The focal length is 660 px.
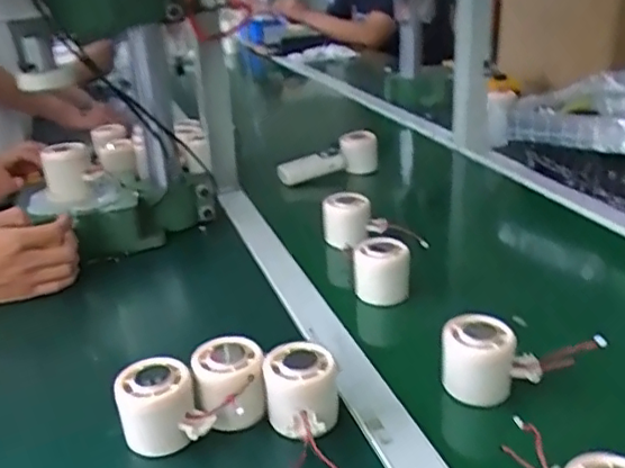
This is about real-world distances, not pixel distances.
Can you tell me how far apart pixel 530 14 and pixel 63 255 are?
134.9 centimetres

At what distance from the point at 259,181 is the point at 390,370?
0.406 metres

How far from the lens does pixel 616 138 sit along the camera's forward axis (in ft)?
2.914

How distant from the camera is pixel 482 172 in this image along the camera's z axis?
119.4 cm

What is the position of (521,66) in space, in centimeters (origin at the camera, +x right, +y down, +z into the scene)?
(55.2, -44.2, 174.6)

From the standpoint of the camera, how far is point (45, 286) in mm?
734

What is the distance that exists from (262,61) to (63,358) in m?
2.069

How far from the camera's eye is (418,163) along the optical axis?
150.9 centimetres

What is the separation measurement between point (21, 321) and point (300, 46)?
5.477ft

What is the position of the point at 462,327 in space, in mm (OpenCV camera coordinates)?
(125, 78, 549)

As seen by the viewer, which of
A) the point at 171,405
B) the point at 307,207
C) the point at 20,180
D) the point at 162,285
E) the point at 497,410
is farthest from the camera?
the point at 307,207

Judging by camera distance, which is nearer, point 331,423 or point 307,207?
point 331,423

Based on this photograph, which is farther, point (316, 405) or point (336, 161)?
point (336, 161)

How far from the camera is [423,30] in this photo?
1.481m

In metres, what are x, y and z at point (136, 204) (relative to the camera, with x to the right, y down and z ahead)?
(-0.222, -0.038, 0.831)

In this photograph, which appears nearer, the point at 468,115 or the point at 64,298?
the point at 64,298

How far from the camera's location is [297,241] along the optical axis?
1050 mm

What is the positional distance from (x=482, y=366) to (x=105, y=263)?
48.3cm

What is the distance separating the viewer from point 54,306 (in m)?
0.764

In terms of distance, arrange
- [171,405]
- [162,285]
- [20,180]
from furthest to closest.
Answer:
[20,180] > [162,285] > [171,405]

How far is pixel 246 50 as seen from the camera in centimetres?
254.4

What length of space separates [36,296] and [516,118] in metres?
0.690

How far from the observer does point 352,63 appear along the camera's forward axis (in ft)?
7.322
